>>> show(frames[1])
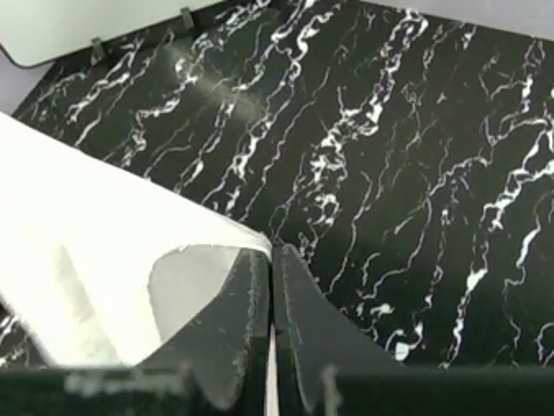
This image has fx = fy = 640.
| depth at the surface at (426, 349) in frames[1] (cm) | 65.7 |
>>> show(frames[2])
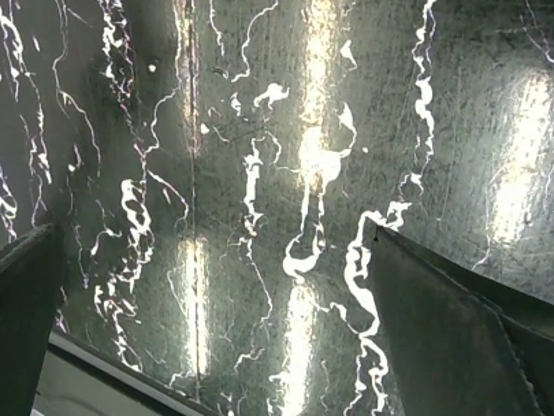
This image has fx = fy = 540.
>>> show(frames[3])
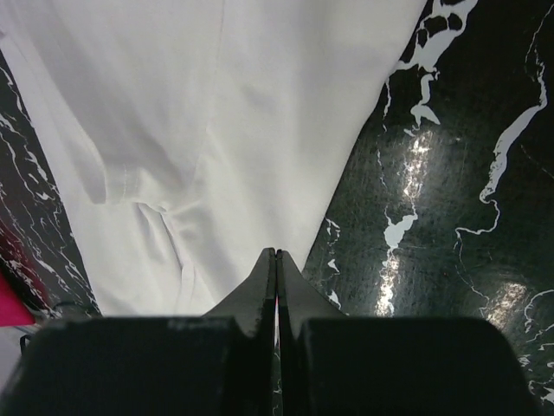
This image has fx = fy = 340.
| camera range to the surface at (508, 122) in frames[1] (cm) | 76.0 |
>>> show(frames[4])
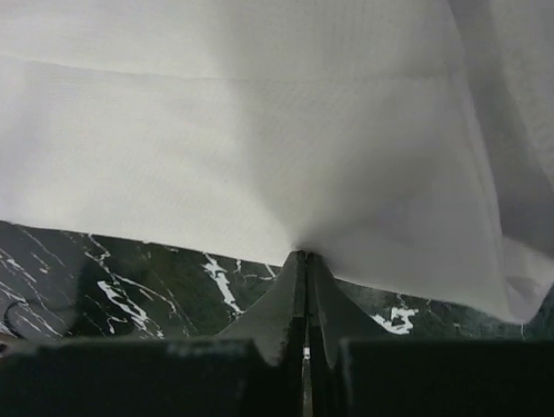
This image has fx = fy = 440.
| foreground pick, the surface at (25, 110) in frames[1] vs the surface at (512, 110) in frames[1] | surface at (512, 110) in frames[1] |
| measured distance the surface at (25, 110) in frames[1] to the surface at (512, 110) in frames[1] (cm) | 69.9 |
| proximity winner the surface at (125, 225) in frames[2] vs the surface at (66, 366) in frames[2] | surface at (125, 225) in frames[2] |
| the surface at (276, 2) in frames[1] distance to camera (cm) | 95.5 |
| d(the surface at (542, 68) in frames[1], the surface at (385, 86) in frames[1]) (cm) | 19.3 |
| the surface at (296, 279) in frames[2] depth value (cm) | 34.3 |
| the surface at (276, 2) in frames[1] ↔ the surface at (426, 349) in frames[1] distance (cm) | 56.4 |
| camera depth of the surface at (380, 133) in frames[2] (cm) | 27.1 |
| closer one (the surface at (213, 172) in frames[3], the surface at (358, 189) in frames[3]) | surface at (358, 189) in frames[3] |
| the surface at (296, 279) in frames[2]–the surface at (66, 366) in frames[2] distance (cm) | 32.5 |
